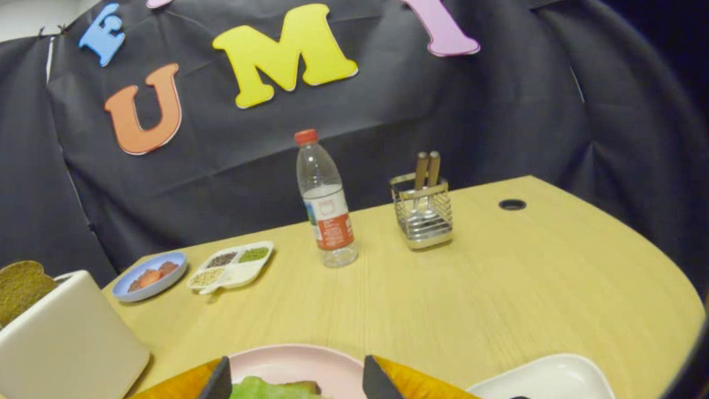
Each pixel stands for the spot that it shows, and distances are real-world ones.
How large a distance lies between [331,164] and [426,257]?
20.7 centimetres

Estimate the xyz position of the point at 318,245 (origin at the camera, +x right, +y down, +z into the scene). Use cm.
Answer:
(-5.6, 8.2, 44.0)

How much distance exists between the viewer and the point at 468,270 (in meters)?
0.337

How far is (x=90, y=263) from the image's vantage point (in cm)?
67.4

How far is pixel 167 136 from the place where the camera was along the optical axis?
734 mm

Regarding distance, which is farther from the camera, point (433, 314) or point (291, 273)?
point (291, 273)

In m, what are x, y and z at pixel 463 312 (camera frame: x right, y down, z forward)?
(0.121, 0.130, 0.263)

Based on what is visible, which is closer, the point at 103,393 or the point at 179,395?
the point at 179,395

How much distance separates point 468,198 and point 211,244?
67.0cm

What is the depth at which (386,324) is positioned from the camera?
27.9 centimetres

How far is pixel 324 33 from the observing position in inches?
26.96

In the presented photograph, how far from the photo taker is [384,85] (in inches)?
28.83

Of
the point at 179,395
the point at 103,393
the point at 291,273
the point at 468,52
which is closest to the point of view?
the point at 179,395

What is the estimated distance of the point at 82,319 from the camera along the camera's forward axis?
6.52 inches

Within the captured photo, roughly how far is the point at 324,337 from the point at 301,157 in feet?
0.920

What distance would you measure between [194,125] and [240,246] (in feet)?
1.530

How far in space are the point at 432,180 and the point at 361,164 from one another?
0.418 metres

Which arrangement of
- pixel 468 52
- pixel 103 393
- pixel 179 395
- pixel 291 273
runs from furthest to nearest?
pixel 468 52 > pixel 291 273 > pixel 103 393 > pixel 179 395

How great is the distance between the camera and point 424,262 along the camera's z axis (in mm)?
387

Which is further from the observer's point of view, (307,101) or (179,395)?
(307,101)

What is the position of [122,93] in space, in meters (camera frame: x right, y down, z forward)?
(-0.761, -0.470, 0.671)

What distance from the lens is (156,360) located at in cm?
25.6

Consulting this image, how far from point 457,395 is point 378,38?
0.871m
